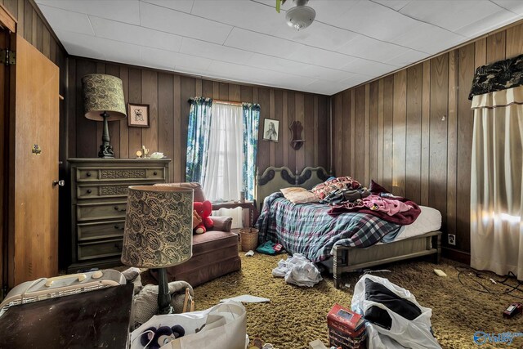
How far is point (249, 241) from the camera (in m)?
3.432
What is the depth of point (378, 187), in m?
3.406
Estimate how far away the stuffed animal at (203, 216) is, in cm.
276.8
